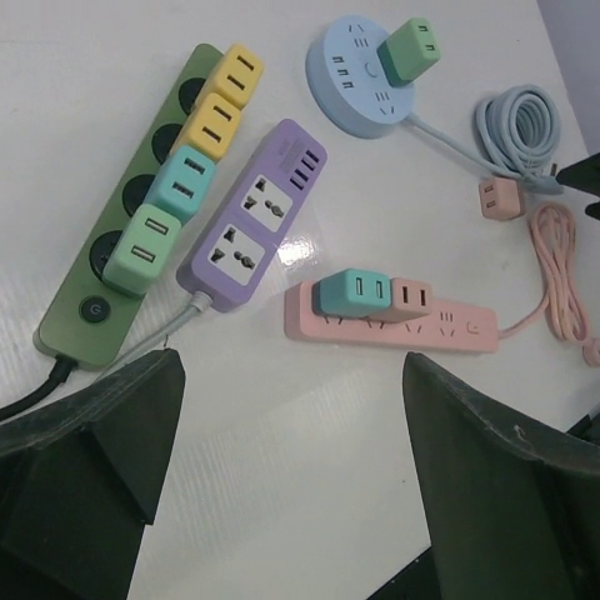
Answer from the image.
distance camera the green plug at x=409, y=53
a. 0.240 m b. 0.430 m
b.
left or right of the jaws: the green plug at x=409, y=53
a. left b. right
b.
Estimate how far the teal plug at x=351, y=293 sits to the left or right of the gripper tips.
a. 0.034 m left b. 0.034 m right
b.
How far does the arm still need to advance before the fingertips are even with the teal plug at x=351, y=293?
a. 0.053 m b. 0.085 m c. 0.033 m d. 0.135 m
d.
